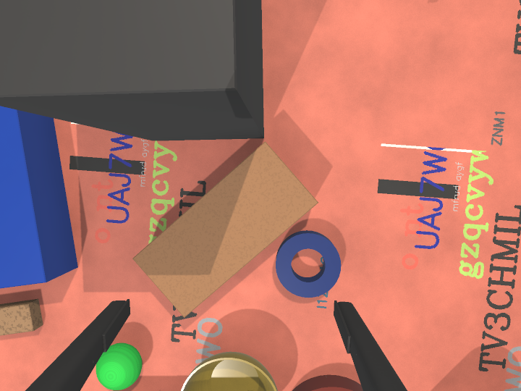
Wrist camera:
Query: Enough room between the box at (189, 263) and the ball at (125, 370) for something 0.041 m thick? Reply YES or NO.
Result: YES
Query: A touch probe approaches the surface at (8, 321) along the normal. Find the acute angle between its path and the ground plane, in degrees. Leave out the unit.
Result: 90
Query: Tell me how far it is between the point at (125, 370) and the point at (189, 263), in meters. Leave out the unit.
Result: 0.122
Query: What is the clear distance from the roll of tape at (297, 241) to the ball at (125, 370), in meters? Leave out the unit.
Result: 0.156
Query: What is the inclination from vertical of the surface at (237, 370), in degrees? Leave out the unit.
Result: 90
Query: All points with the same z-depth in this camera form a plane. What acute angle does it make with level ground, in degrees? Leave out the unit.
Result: 4
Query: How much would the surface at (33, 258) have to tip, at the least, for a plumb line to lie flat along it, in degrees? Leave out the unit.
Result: 90
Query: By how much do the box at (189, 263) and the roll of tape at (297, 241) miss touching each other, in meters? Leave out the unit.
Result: 0.011
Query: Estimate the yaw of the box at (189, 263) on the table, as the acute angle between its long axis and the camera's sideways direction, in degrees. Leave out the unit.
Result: 41
